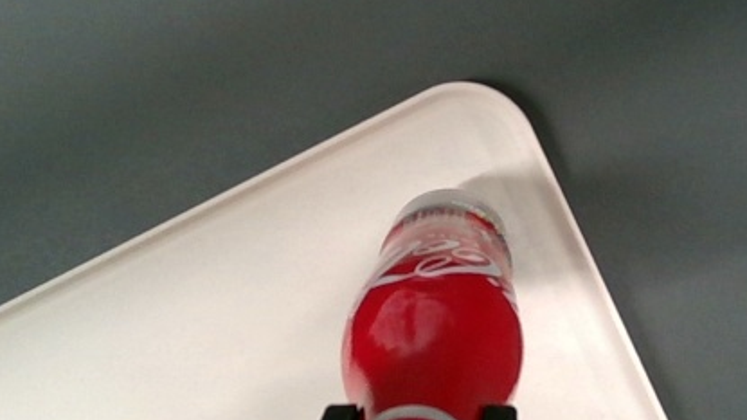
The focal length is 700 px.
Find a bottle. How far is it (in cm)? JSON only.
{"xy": [432, 341], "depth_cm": 16.4}
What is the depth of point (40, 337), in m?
0.346
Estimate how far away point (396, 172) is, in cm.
31.5
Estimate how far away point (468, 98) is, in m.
0.307
